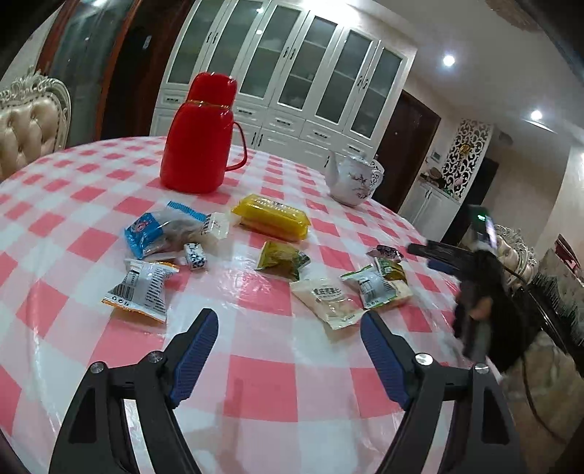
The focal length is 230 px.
If a sonar at the camera pinged, whose echo would come back last, the white porcelain teapot or the tall red thermos jug? the white porcelain teapot
If a caption for this image read 'the white porcelain teapot is on the left, the tall red thermos jug is on the right', would the caption contain an error? yes
Moving the tall red thermos jug the greatest distance sideways to touch a side border, which border, right or left, would it touch? right
